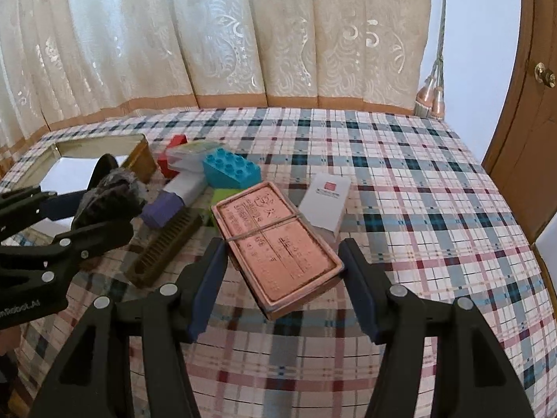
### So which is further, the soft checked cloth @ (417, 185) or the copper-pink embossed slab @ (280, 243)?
That would be the soft checked cloth.

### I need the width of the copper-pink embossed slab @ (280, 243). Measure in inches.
About 1.7 in.

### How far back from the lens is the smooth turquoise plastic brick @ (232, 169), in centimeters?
Around 24.9 cm.

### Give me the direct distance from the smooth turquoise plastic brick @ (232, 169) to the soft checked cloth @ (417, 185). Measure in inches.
Estimated: 9.2 in.

